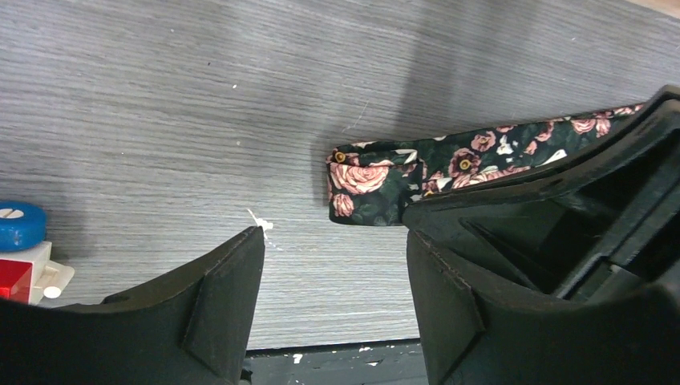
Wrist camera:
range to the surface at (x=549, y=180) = 13.6 centimeters.
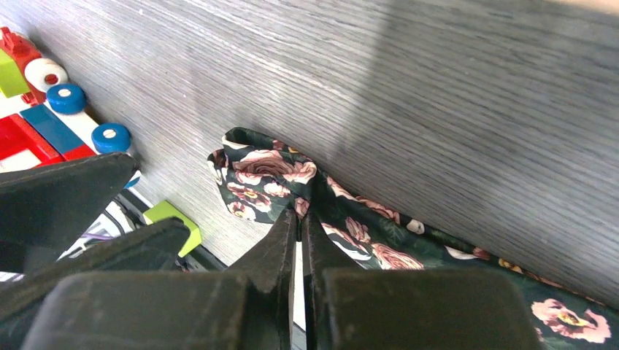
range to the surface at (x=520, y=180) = 9.1 centimeters.
